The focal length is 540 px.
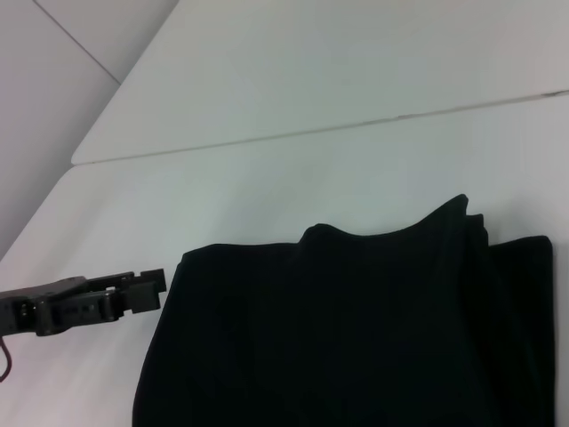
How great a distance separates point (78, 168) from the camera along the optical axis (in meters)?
0.783

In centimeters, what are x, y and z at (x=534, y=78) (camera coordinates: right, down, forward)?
(16.9, -9.4, 37.6)

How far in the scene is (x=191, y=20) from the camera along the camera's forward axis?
0.886 metres

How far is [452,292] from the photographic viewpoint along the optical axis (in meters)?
0.308

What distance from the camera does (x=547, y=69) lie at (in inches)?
14.77

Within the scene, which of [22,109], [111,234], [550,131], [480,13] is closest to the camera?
[550,131]

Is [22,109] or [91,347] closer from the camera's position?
[91,347]

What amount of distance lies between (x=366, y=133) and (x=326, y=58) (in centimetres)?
15.1

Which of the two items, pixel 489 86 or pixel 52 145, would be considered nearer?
pixel 489 86

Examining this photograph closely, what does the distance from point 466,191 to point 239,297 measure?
18.1 cm

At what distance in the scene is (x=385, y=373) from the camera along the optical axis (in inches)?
11.97

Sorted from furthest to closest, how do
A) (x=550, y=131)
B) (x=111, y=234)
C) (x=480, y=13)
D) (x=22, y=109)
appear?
(x=22, y=109)
(x=111, y=234)
(x=480, y=13)
(x=550, y=131)

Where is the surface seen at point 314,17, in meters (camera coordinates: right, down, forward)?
(0.028, -0.231, 0.634)

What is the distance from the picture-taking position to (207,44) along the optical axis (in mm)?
782

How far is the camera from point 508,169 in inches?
13.50

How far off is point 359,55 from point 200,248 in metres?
0.242

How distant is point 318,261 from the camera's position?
0.383m

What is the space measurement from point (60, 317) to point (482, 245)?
0.283 m

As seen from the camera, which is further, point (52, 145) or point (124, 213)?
point (52, 145)

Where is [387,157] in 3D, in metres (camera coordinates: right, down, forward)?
(0.075, -0.045, 0.415)

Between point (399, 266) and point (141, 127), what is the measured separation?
19.71 inches

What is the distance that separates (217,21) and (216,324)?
1.840 ft

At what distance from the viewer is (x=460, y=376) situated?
27.7 centimetres
